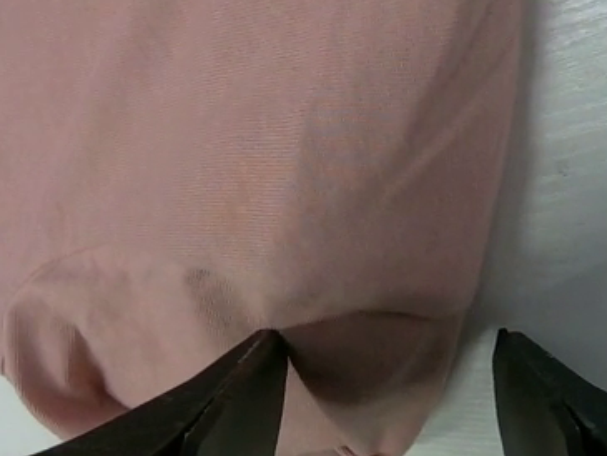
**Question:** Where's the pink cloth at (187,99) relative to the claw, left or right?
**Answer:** left

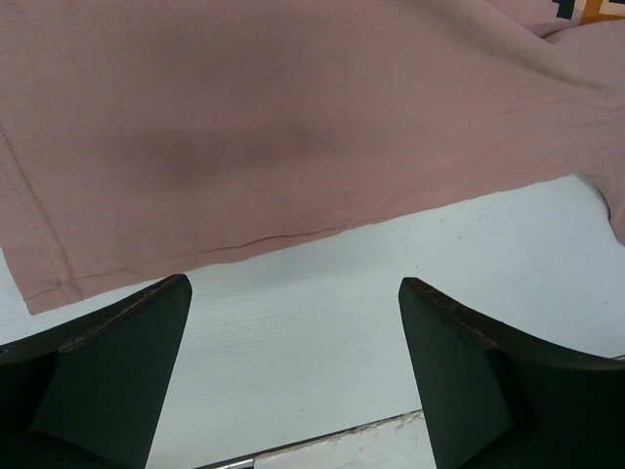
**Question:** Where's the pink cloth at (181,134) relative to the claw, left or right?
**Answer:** left

